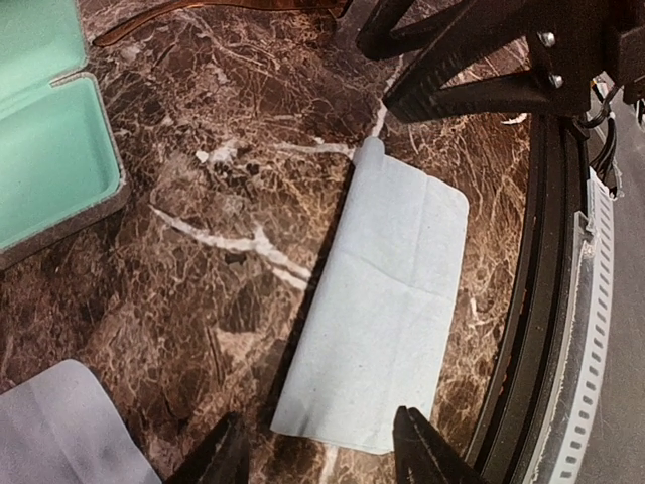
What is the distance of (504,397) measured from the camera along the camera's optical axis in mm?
155

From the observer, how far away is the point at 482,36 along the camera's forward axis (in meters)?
0.081

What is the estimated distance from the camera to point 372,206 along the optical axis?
0.150 m

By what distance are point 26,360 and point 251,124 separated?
0.141 metres

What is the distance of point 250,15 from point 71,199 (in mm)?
142

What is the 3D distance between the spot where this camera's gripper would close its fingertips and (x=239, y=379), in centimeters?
4.2

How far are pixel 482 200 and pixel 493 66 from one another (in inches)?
5.57

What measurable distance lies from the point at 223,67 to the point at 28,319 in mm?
146

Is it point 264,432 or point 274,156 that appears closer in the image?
point 264,432

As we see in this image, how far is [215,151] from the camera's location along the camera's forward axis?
0.468 feet

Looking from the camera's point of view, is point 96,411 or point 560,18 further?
point 96,411

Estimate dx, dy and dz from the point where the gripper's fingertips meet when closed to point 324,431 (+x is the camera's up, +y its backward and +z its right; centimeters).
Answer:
(-2.0, -3.1, 0.2)

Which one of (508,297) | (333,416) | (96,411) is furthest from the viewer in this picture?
(508,297)

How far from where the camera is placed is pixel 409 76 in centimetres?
10.5

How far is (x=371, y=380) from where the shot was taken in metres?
0.135

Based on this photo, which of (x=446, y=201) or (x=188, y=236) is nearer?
(x=188, y=236)

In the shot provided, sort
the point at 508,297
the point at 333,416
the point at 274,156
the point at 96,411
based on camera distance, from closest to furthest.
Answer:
the point at 96,411 → the point at 333,416 → the point at 274,156 → the point at 508,297

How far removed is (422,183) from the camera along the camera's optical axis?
17.0cm

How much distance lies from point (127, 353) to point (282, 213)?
0.084 metres

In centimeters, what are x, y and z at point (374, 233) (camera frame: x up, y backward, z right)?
(0.4, -14.8, 2.6)

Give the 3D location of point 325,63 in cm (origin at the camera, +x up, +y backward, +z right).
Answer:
(10.1, -17.6, 0.6)

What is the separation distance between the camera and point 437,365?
0.147m

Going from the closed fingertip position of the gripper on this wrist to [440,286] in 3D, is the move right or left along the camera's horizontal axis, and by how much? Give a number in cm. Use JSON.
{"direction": "right", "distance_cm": 5.8}

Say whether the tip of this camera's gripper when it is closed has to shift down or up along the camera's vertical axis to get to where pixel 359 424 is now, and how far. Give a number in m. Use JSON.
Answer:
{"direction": "down", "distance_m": 0.020}

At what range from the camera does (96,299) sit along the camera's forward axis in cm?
11.2

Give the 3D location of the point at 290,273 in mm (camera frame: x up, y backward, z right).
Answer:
(-12, -139, -9)

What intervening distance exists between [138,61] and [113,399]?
0.155m
